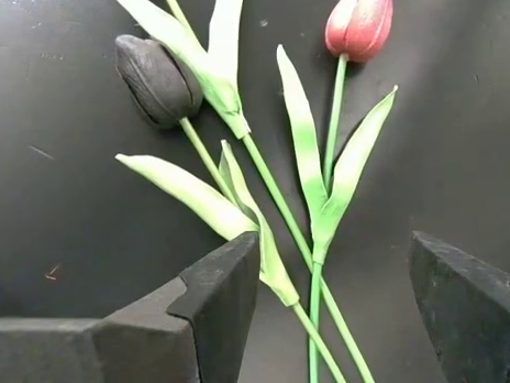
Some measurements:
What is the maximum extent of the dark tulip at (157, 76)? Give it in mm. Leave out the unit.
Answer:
43
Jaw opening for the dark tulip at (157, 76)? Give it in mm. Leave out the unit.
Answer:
29
